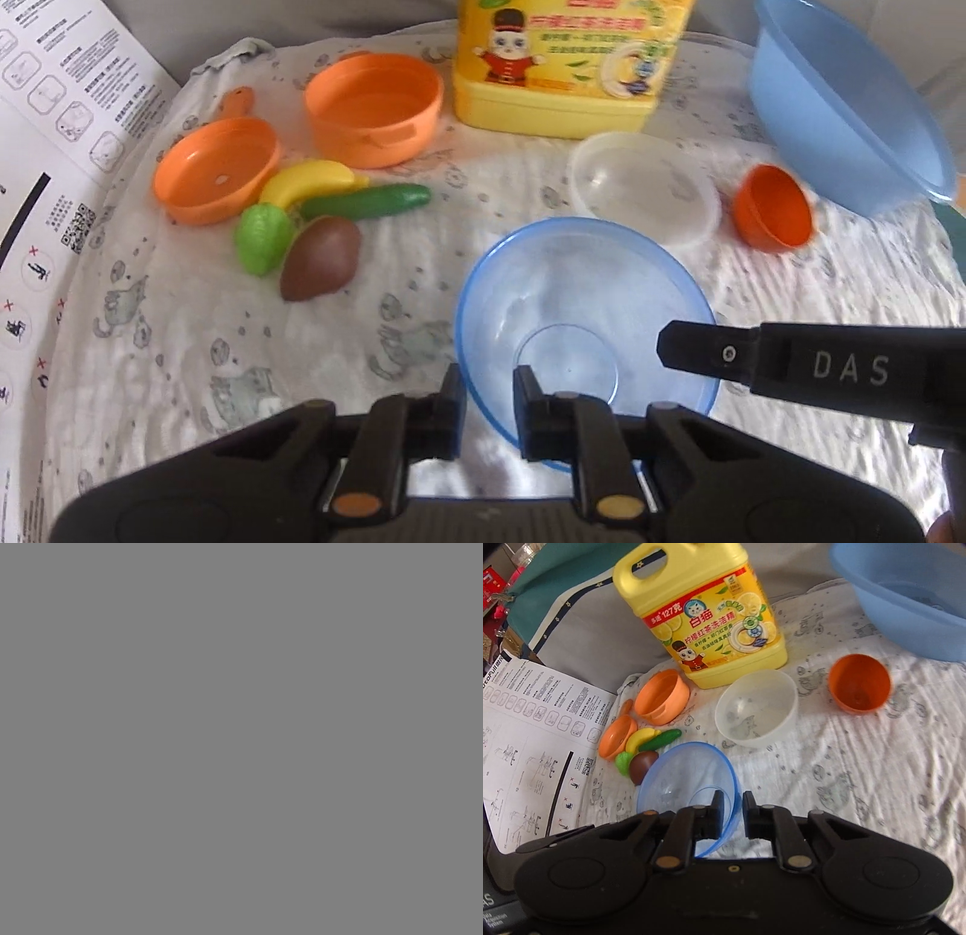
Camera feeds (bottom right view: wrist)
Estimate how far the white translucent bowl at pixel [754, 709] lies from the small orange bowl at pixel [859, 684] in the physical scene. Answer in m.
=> 0.126 metres
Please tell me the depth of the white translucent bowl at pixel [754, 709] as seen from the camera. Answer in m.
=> 0.268 metres
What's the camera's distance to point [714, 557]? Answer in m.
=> 0.162 metres
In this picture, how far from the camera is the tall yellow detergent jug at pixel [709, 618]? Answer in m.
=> 0.223 metres
